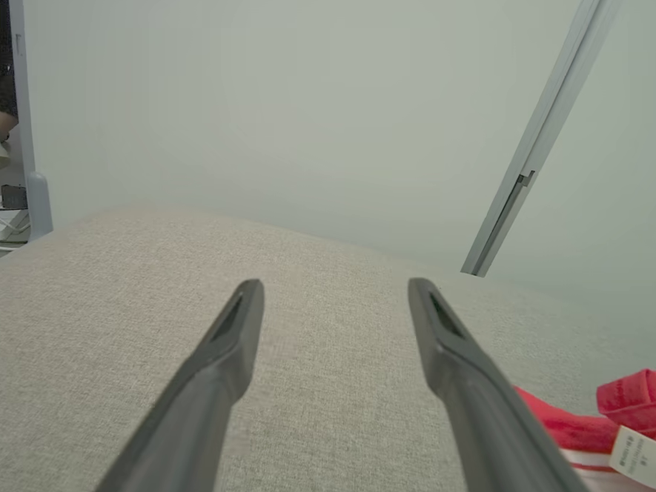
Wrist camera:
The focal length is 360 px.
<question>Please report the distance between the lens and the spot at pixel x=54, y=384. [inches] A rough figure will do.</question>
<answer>About 9 inches</answer>
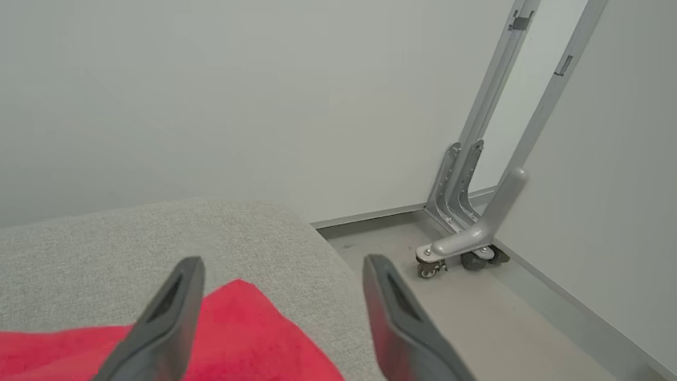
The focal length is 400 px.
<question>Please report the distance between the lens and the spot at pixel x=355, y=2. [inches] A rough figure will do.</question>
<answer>About 25 inches</answer>
